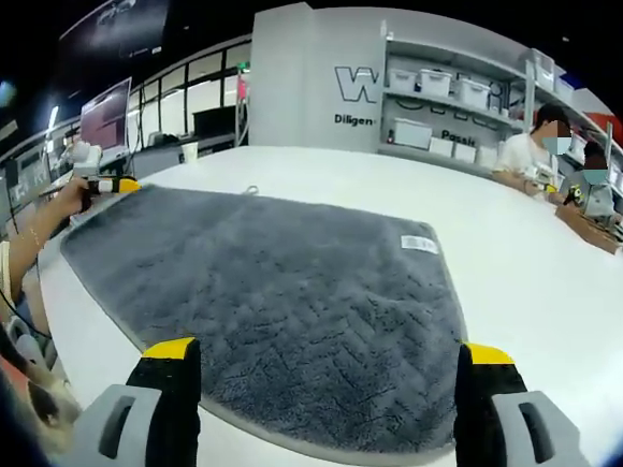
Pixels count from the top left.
The segment joining pixel (211, 115) and the towel at (276, 296) has a length of four hundred one centimetres.
Between pixel (222, 292) and pixel (409, 90), the distance is two hundred thirty-four centimetres.
The image puts pixel (454, 292) at a depth of twenty centimetres.
